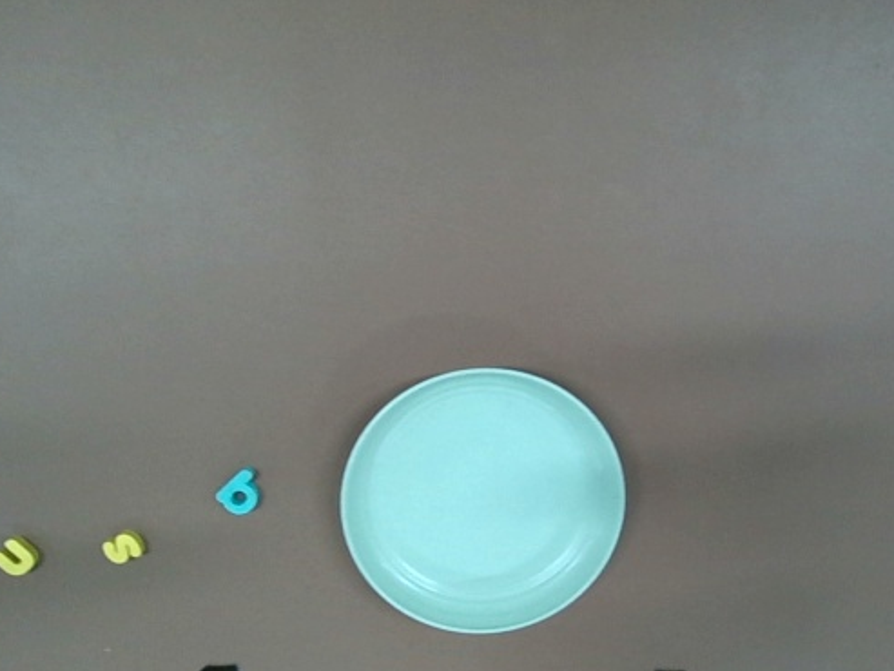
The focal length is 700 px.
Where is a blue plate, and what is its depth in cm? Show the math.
Location: (485, 477)
Edge pixels: (341, 500), (624, 500)
Span in the image = 624 − 341 = 283 px
True span ≈ 19.8 cm
Depth = focal length × true span ÷ span in the image = 700 × 19.8 ÷ 283 = 49.0 cm
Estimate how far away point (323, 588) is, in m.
0.524
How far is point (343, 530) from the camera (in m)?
0.487
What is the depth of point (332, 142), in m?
0.443
